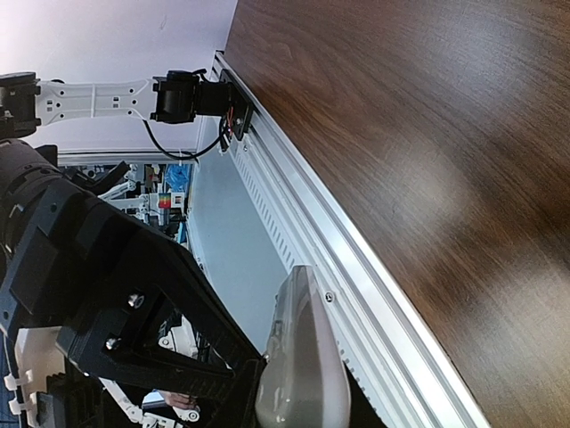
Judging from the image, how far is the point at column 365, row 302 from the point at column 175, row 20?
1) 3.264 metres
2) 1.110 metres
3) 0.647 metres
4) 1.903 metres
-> 3)
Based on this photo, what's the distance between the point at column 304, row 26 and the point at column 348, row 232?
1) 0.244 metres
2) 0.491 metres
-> 1)
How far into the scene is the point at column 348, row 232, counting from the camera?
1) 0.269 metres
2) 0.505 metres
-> 1)
